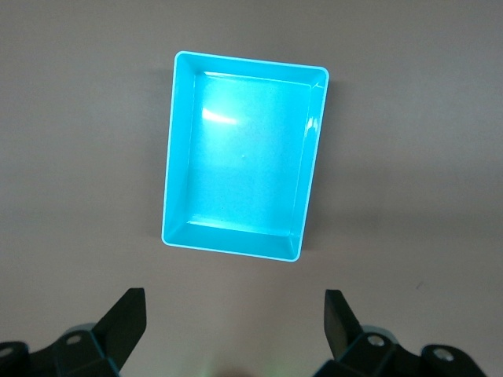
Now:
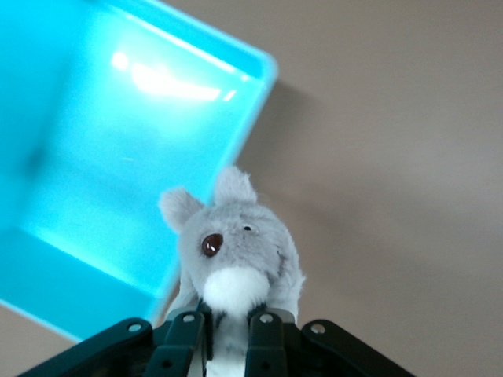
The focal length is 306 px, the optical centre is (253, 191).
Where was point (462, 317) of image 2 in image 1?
[474, 178]
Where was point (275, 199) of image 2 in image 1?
[338, 147]
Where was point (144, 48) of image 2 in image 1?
[237, 89]
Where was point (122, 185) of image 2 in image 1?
[245, 172]
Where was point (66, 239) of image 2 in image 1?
[219, 220]
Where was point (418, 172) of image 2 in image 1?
[414, 101]
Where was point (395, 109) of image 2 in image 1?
[388, 71]
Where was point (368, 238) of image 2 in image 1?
[400, 150]
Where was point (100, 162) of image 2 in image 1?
[228, 163]
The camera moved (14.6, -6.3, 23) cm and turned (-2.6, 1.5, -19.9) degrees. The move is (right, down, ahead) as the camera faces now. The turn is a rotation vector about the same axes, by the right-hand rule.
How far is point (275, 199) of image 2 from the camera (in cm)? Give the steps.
In image 1: (338, 147)
Lens distortion: small
Without the rotation = (338, 147) rotated by (2.6, -1.5, 19.9) degrees = (342, 164)
Shift in x = 342 − 275 = 67 px
Pixels from centre = 342 − 253 = 89 px
Depth = (focal length × move right − pixels from centre × move ahead) ÷ shift = (306 × 14.6 − 89 × 23) ÷ 67 = (4467.6 − 2047) ÷ 67 = 2420.6 ÷ 67 = 36.1 cm
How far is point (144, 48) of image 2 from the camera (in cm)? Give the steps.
In image 1: (237, 89)
Lens distortion: small
Without the rotation = (237, 89) rotated by (2.6, -1.5, 19.9) degrees = (268, 73)
Shift in x = 268 − 144 = 124 px
Pixels from centre = 268 − 253 = 15 px
Depth = (focal length × move right − pixels from centre × move ahead) ÷ shift = (306 × 14.6 − 15 × 23) ÷ 124 = (4467.6 − 345) ÷ 124 = 4122.6 ÷ 124 = 33.2 cm
